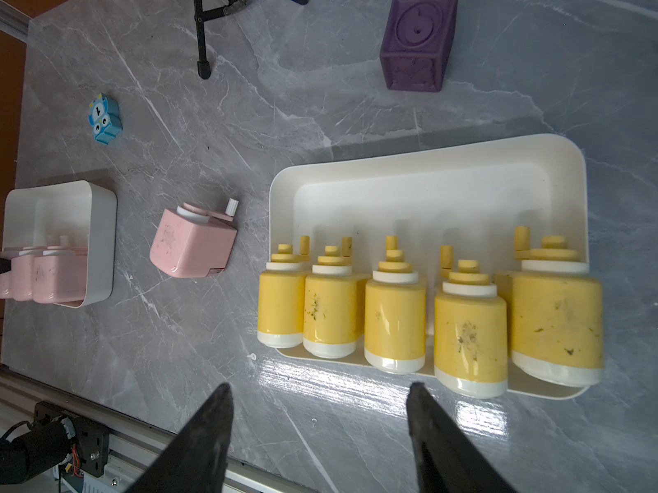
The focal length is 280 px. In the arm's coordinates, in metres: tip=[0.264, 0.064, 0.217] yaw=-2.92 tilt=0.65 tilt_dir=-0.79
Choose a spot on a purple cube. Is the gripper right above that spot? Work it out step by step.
Purple cube: at (420, 24)
Going straight down, the gripper lands at: (382, 327)
Offset right in the picture ≈ 0.030 m
Offset up in the picture ≈ 0.237 m
Picture right, in the arm's axes = (cos(yaw), sin(yaw)) = (cos(-2.92), sin(-2.92)) = (-0.976, -0.220)
Picture up, in the arm's axes = (-sin(yaw), cos(yaw)) = (0.220, -0.976)
Move = offset right × picture right + offset up × picture up = 0.030 × (-0.976, -0.220) + 0.237 × (0.220, -0.976) = (0.023, -0.238) m
New position = tip + move = (0.264, 0.064) + (0.023, -0.238) = (0.287, -0.174) m
Distance to move = √(0.023² + (-0.238)²) = 0.239 m
Lined up (within 0.02 m)? 0.239 ≥ 0.02, so no
